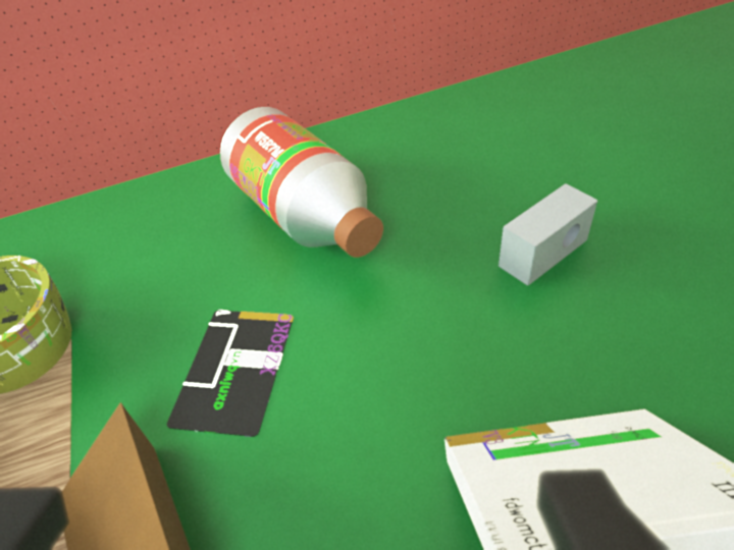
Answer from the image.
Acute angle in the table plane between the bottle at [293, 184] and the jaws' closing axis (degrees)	55°
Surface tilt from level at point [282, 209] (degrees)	72°
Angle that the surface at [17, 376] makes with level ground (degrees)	79°
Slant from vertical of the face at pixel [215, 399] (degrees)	90°
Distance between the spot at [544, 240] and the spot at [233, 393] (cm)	20.7 centimeters
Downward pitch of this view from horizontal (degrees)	46°
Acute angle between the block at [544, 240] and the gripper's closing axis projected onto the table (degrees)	38°
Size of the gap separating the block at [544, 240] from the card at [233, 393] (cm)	14.1 centimeters
